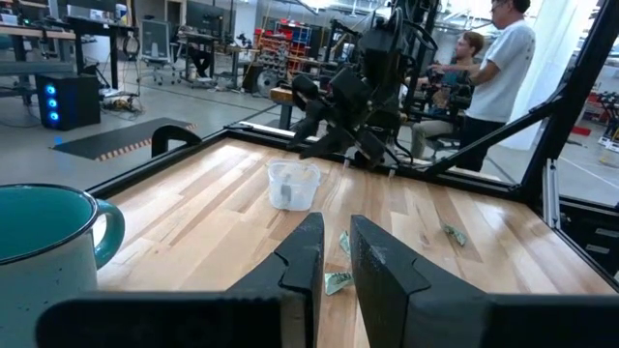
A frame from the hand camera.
**Question:** If the teal mug were slid straight up to the top edge of the photo, would it still be in the right half?
**Answer:** no

**Question:** If the teal mug were pushed to the right in the image, would it end up nearer the photo's centre?
**Answer:** yes

